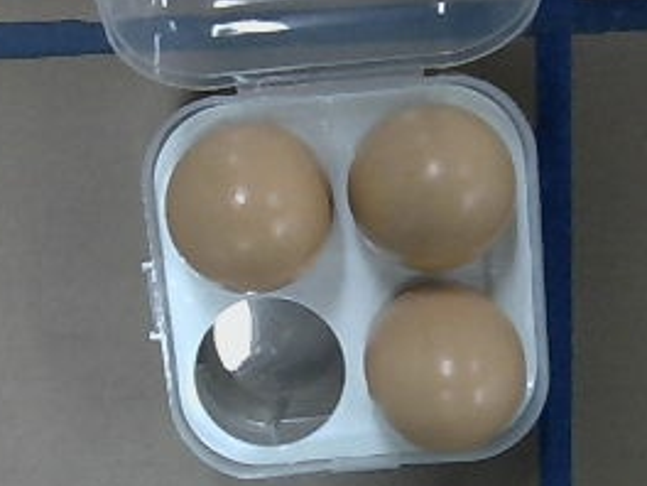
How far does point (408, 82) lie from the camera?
0.295m

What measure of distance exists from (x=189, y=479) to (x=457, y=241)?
0.395 ft

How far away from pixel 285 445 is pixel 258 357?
2.6cm

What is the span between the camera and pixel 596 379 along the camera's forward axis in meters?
0.333

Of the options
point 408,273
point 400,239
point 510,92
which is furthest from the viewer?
point 510,92

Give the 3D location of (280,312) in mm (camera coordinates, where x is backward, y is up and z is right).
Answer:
(-308, -19, -12)

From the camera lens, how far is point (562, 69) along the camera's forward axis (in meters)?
0.323

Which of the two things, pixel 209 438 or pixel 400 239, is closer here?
pixel 400 239

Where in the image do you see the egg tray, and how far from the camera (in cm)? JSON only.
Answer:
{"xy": [344, 298], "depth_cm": 30.2}

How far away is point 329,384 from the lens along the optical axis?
1.022 feet

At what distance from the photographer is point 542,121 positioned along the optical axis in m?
0.324

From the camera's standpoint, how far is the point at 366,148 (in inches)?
11.27

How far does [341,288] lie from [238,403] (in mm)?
44

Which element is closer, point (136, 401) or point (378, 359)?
point (378, 359)

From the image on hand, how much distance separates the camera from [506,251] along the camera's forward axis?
11.74 inches

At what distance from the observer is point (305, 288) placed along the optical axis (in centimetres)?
30.2

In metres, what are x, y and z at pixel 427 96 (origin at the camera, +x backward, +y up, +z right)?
(-0.294, 0.037, 0.027)

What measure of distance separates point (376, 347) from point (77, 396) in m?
0.101
